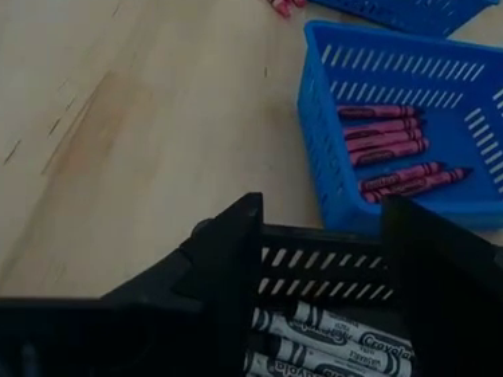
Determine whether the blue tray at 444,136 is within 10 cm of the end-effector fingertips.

No

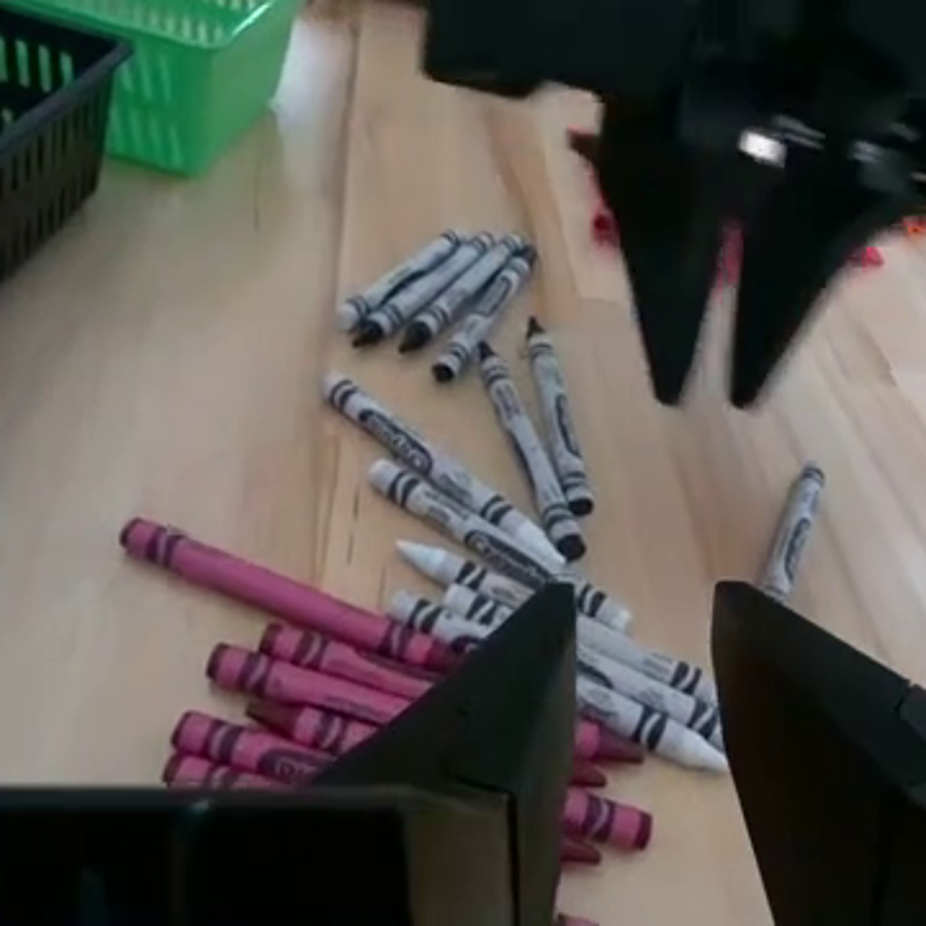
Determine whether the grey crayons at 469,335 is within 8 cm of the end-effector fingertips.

No

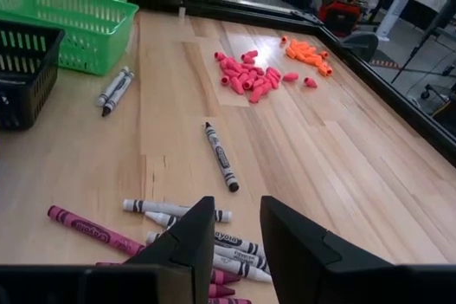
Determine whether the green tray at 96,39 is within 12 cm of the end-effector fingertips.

No

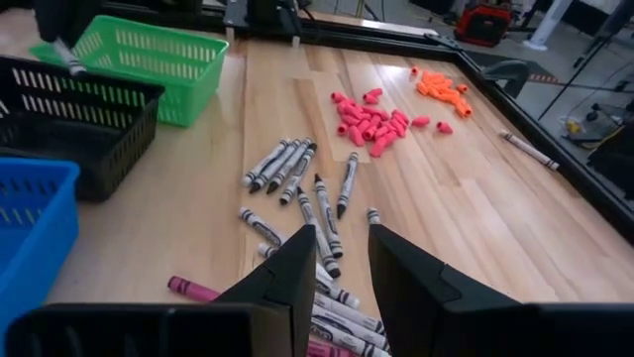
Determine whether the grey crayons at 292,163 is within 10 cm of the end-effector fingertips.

No

